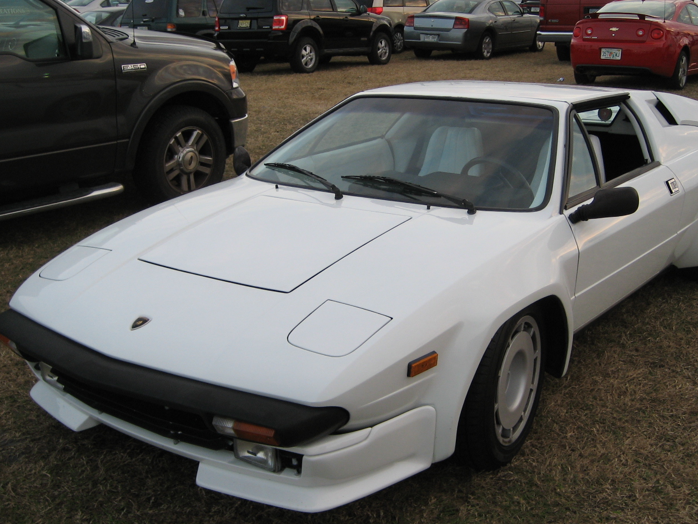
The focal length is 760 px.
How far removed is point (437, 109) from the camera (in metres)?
3.42

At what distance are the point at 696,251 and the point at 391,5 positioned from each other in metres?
14.8

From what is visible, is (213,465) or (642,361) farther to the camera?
(642,361)

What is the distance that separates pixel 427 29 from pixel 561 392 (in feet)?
44.1

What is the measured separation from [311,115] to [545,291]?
7280mm

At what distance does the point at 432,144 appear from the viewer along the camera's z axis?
10.8 feet

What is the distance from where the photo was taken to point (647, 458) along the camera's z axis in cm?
276

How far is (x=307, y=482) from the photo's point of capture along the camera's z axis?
7.13 ft

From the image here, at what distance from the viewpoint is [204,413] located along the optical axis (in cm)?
212

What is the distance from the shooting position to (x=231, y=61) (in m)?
6.50

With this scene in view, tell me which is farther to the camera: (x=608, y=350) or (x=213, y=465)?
(x=608, y=350)

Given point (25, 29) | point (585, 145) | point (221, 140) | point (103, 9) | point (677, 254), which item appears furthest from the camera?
point (103, 9)

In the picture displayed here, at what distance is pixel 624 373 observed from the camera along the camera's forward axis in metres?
3.41

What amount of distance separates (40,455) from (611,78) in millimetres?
12984

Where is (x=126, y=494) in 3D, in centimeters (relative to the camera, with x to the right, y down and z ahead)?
(-75, 78, 259)

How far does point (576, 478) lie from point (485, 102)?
5.37ft

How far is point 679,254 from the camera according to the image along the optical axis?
3972 millimetres

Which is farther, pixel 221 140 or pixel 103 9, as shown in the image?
pixel 103 9

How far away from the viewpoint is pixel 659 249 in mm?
3674

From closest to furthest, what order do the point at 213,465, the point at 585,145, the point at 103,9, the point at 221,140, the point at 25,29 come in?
the point at 213,465
the point at 585,145
the point at 25,29
the point at 221,140
the point at 103,9

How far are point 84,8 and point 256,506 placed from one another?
17927mm

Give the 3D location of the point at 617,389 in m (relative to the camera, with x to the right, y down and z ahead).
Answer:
(1.17, 0.56, 3.26)

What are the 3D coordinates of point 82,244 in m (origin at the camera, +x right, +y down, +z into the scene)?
(-1.07, -0.07, 3.09)
